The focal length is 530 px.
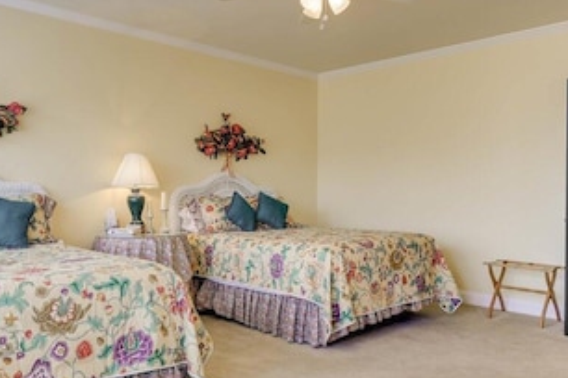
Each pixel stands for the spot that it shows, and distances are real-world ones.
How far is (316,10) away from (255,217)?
2484 millimetres

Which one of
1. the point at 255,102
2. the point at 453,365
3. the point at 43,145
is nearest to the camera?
the point at 453,365

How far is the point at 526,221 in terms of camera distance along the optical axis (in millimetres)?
4830

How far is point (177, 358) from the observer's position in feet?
8.72

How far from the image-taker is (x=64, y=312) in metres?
2.28

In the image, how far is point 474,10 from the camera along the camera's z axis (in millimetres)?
4255

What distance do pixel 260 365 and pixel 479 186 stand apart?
2.94 metres

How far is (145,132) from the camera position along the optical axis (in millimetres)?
4793

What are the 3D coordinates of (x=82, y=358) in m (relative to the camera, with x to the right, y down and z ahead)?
(-0.92, 0.77, 2.33)

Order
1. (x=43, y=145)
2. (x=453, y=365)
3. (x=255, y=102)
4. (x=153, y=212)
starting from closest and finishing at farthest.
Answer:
(x=453, y=365) < (x=43, y=145) < (x=153, y=212) < (x=255, y=102)

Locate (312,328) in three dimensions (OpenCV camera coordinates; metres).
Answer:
(0.20, 1.00, 3.75)

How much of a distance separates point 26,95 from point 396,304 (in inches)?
131

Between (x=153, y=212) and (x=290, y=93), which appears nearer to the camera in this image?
(x=153, y=212)

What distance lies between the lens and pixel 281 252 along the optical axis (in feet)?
13.2

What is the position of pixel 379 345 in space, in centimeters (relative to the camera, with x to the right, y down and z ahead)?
(67, 112, 378)

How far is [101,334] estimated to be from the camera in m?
2.40

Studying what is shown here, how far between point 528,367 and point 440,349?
1.82 feet

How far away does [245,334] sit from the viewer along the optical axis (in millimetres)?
4038

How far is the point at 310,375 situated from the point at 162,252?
1.53m

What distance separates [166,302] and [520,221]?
3.53 metres

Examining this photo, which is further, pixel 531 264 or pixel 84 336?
pixel 531 264

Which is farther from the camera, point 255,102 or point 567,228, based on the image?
point 255,102

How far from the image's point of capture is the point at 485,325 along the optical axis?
172 inches
